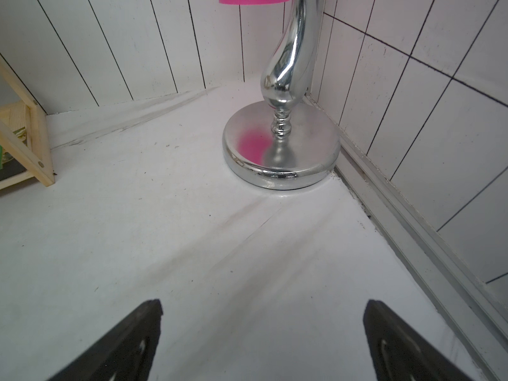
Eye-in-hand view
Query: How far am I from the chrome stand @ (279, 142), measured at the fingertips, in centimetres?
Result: About 20.0 cm.
